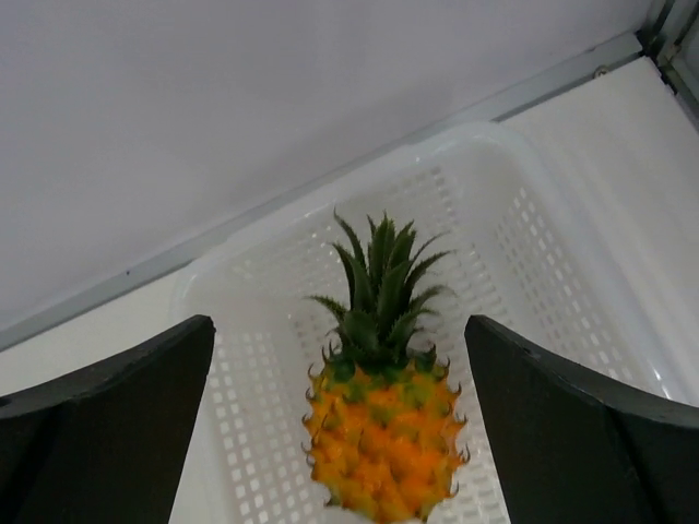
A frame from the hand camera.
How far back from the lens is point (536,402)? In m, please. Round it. 0.10 m
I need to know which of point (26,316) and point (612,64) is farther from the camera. Point (26,316)
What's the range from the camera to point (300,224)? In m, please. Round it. 0.29 m
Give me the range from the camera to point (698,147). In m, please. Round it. 0.31 m
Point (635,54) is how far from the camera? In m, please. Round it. 0.35 m
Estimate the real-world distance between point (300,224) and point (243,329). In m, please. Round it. 0.10 m
